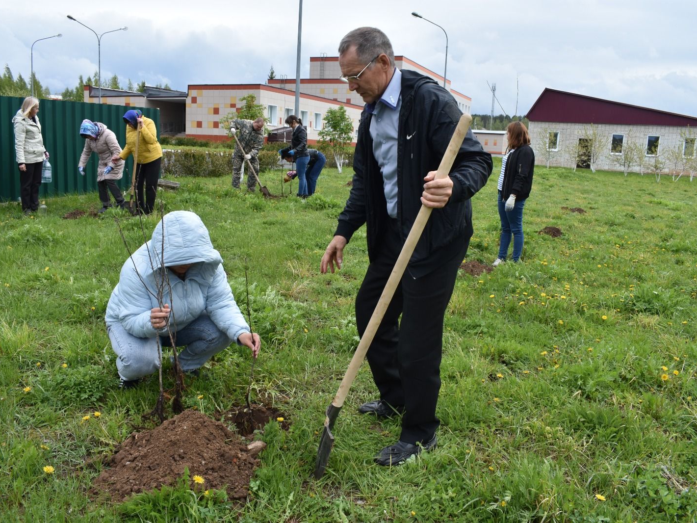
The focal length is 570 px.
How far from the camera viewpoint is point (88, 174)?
12.3 metres

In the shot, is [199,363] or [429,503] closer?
[429,503]

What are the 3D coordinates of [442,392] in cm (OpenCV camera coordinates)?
(59, 82, 362)

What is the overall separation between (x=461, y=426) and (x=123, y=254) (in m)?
4.55

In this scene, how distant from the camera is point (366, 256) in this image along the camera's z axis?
7399 millimetres

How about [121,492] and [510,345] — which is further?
[510,345]

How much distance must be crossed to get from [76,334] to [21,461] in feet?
5.13

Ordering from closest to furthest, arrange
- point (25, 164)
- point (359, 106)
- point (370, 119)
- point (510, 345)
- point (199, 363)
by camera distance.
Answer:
point (370, 119) < point (199, 363) < point (510, 345) < point (25, 164) < point (359, 106)

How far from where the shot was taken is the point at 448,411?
3.35 metres

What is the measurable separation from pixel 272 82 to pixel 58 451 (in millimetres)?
62196

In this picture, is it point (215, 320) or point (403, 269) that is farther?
point (215, 320)

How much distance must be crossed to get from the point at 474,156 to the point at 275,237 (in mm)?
5693

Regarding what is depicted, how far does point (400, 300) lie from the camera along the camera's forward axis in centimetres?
319

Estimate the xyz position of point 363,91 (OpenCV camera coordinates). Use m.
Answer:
(0.07, -0.83, 2.79)

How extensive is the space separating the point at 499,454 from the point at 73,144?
1147 cm

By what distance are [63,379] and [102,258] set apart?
121 inches

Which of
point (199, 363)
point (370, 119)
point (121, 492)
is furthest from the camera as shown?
point (199, 363)

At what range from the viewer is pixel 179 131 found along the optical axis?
51.8 meters

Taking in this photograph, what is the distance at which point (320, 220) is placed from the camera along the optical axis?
32.4 feet

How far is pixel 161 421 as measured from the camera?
10.4ft

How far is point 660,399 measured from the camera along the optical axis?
3478mm

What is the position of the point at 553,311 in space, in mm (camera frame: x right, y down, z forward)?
(1860, 451, 5241)

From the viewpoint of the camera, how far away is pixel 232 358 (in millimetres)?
3951
